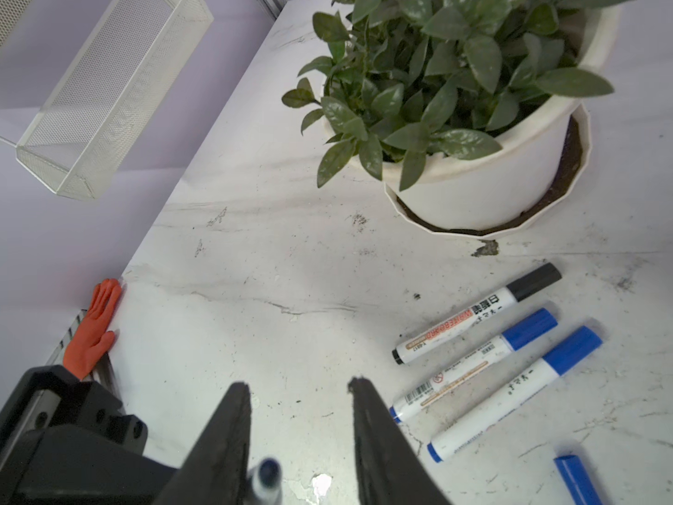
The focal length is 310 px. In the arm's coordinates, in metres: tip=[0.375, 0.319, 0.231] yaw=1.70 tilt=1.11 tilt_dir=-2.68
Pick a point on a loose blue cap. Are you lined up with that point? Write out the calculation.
Loose blue cap: at (577, 478)
Going straight down, the gripper lands at: (442, 408)
Offset right in the picture ≈ 0.070 m
Offset up in the picture ≈ -0.035 m
Picture right, in the arm's axes = (cos(yaw), sin(yaw)) = (cos(1.70), sin(1.70)) = (-0.129, 0.992)
Picture up, in the arm's axes = (-sin(yaw), cos(yaw)) = (-0.992, -0.129)
Move = offset right · picture right + offset up · picture up = 0.070 · (-0.129, 0.992) + (-0.035) · (-0.992, -0.129) = (0.026, 0.074) m
New position = tip + move = (0.375, 0.319) + (0.026, 0.074) = (0.401, 0.393) m
Length of the move = √(0.026² + 0.074²) = 0.078 m
Lined up (within 0.02 m)? 0.078 ≥ 0.02, so no
